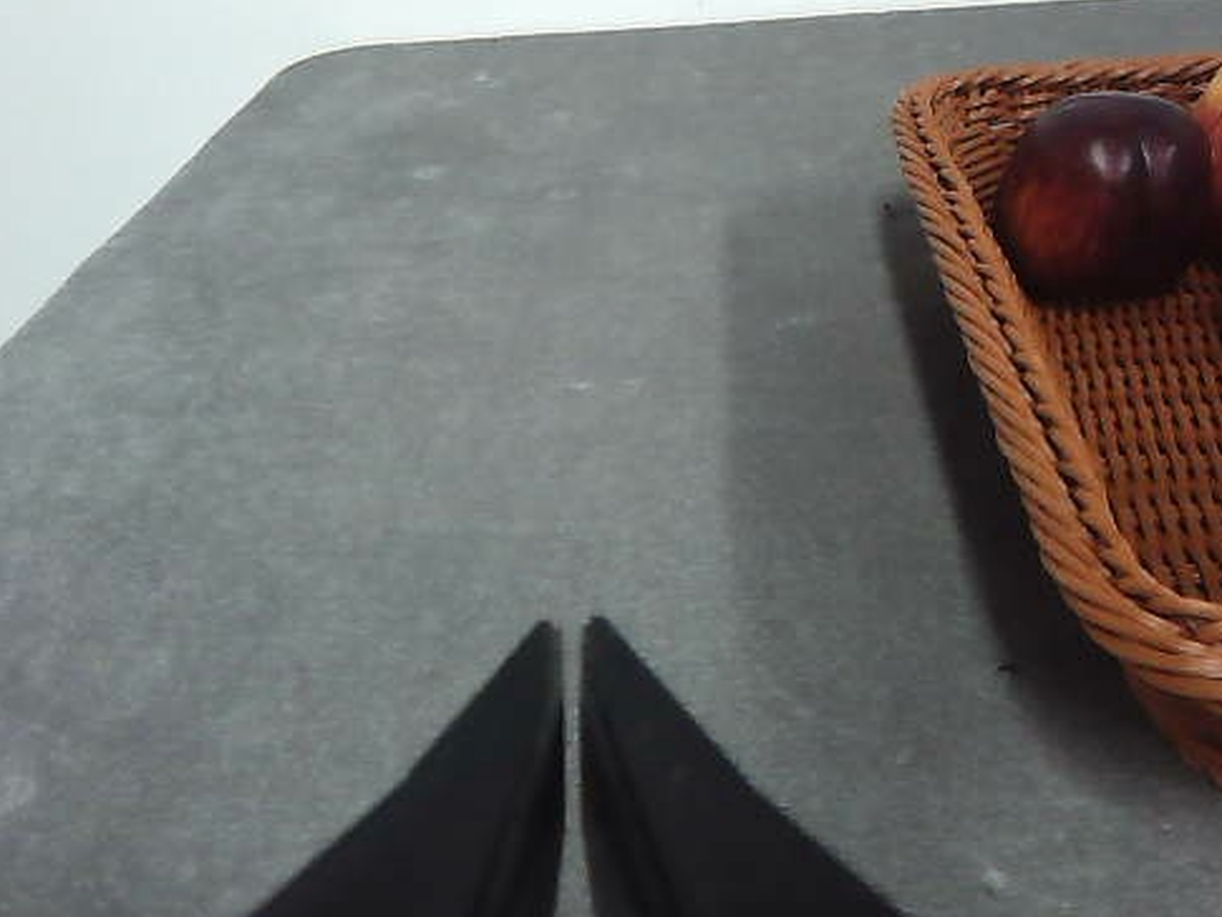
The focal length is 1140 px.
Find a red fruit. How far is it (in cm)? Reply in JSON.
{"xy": [1104, 177], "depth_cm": 33.9}
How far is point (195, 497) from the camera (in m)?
0.347
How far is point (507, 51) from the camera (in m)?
0.726
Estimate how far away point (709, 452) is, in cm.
34.3
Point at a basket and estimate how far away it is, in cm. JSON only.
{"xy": [1150, 421], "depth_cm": 31.8}
